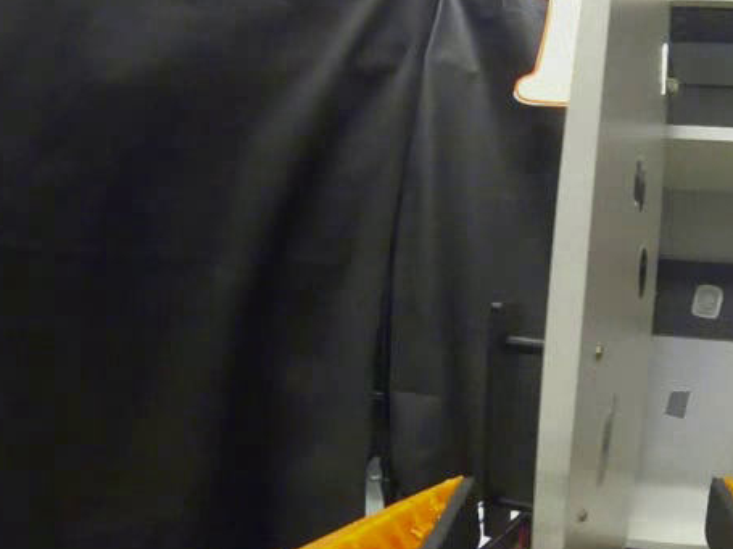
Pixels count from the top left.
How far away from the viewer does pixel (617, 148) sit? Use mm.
Approximately 207 millimeters.
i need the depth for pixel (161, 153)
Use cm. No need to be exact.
Approximately 52 centimeters.
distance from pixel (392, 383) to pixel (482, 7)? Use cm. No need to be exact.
Approximately 77 centimeters.
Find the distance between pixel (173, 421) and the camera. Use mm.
Approximately 549 millimeters.
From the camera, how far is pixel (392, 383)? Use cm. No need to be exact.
Approximately 80 centimeters.
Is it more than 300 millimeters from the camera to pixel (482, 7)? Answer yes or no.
Yes.
